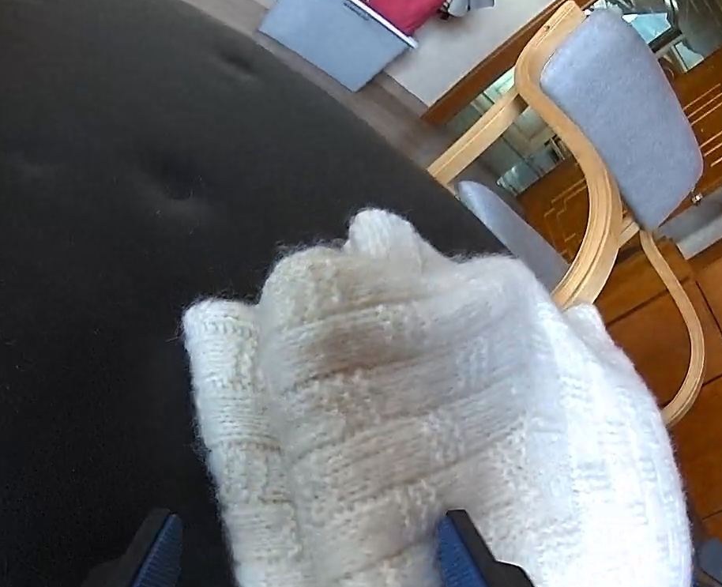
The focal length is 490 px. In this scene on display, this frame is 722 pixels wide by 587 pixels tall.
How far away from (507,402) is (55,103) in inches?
7.45

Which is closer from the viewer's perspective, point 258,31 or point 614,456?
point 614,456

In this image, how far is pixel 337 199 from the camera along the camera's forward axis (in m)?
0.244

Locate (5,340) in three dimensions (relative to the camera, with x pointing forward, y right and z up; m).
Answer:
(0.096, -0.086, -0.008)

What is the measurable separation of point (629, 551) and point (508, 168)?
308.1cm

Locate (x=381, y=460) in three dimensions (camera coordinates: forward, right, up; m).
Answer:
(0.107, 0.005, -0.038)

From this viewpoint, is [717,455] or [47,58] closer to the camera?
[47,58]

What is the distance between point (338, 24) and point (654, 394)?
64.09 inches

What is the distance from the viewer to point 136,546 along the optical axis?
80 mm

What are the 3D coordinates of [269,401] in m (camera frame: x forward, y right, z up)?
(0.115, -0.022, -0.026)

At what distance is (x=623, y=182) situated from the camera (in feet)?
2.605

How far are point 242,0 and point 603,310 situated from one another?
1.852m

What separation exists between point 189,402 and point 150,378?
0.013m

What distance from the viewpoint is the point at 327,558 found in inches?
3.75

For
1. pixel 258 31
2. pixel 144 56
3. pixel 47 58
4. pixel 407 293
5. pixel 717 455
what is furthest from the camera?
pixel 258 31

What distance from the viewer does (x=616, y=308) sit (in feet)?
4.944

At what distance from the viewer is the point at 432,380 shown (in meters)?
0.125

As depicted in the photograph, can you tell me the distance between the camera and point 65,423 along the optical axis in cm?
9.6

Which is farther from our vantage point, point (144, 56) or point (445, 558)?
point (144, 56)

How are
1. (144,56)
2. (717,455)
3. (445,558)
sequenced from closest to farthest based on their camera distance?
(445,558) → (144,56) → (717,455)

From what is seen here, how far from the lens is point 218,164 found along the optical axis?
191 mm

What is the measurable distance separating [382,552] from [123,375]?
3.09 inches

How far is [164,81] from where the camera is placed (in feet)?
0.657
